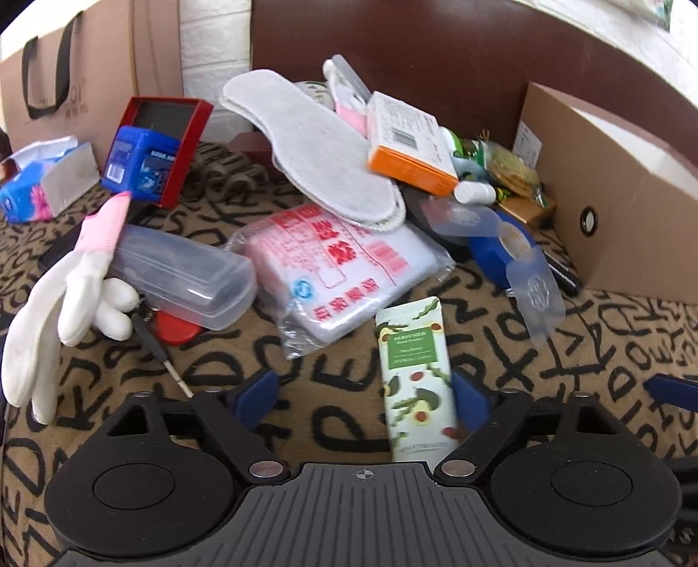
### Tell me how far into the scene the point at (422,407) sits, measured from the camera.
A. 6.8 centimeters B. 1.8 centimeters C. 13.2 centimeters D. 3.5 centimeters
C.

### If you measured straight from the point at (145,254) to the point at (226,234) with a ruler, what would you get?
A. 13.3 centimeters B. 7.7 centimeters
B.

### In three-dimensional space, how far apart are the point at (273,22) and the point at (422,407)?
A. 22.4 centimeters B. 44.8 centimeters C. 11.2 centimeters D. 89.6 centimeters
B.

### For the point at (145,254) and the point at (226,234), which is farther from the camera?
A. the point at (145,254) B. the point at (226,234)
B.

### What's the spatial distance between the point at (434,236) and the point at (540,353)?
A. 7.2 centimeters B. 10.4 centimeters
B.

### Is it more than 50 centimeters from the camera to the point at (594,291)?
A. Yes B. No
B.

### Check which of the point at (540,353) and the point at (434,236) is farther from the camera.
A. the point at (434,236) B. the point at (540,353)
A.

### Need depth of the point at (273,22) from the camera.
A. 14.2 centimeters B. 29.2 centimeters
B.

